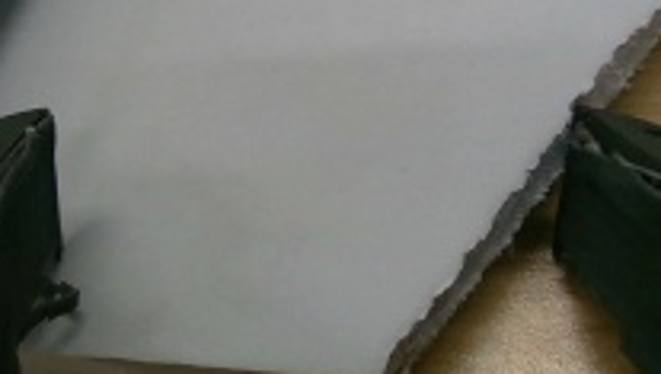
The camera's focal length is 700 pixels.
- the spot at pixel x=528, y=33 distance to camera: 11.2 centimetres
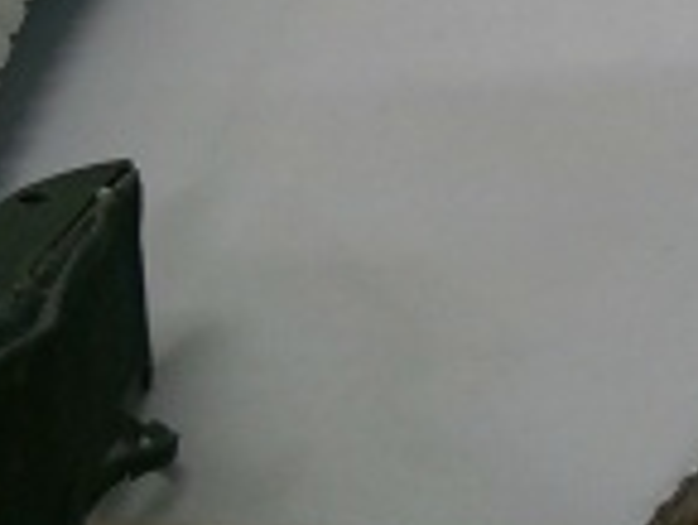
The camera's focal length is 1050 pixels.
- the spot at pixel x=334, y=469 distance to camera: 9.4 centimetres
